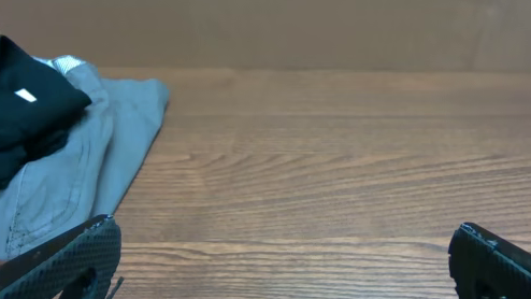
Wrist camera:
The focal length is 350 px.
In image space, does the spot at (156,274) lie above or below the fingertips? In the photo, the spot at (156,274) is below the fingertips.
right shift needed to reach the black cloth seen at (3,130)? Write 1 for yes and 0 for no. 0
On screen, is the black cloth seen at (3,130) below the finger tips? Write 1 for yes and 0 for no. 0.
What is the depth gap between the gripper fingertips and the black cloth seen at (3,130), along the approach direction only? 7in from the fingertips.
